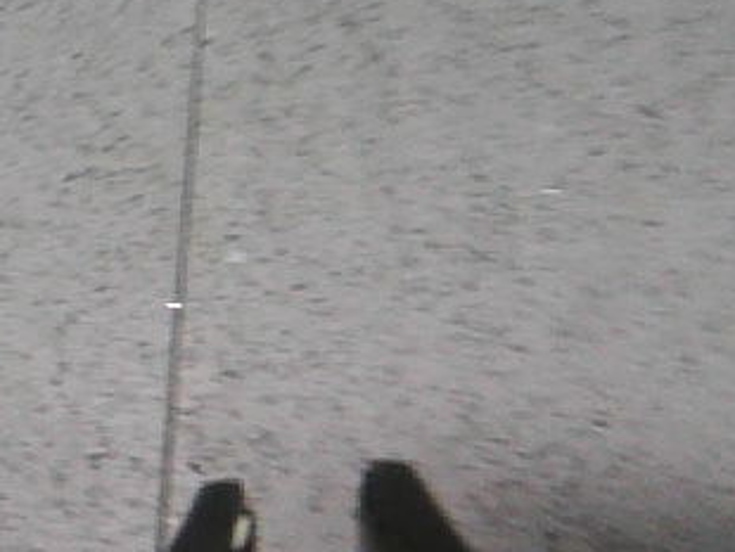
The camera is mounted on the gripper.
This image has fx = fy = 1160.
camera depth of pixel <39, 451>: 0.277 m
estimated depth of pixel <157, 58>: 0.324 m
pixel <174, 148> z distance from camera: 0.312 m
pixel <660, 65> depth: 0.323 m
